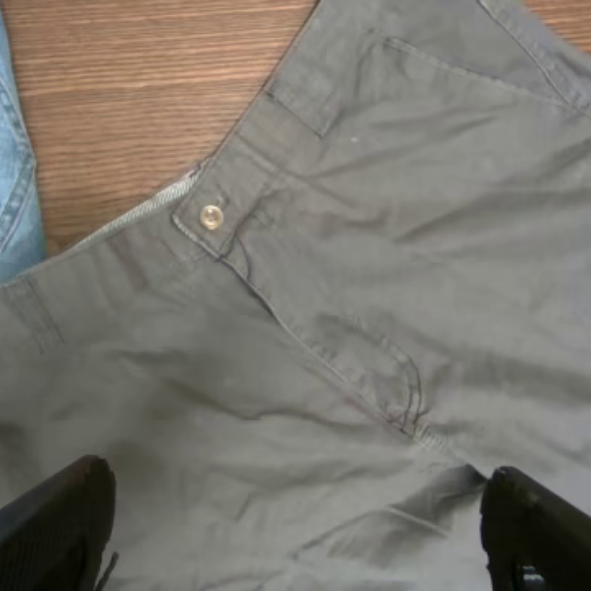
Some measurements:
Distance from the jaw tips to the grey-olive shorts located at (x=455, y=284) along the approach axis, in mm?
About 274 mm.
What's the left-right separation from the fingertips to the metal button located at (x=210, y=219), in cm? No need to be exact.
Roughly 6 cm to the left for the metal button located at (x=210, y=219).
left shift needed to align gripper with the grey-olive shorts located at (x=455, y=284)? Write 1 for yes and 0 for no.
0
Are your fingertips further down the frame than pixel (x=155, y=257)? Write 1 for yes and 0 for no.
1.
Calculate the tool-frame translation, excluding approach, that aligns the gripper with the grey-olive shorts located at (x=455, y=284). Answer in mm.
To line the gripper up with the grey-olive shorts located at (x=455, y=284) in its own frame, it should move 109 mm to the right and 87 mm down.
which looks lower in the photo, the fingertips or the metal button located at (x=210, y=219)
In the photo, the fingertips appear lower than the metal button located at (x=210, y=219).
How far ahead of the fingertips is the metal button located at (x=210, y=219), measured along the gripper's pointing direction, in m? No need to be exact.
Around 0.26 m forward.
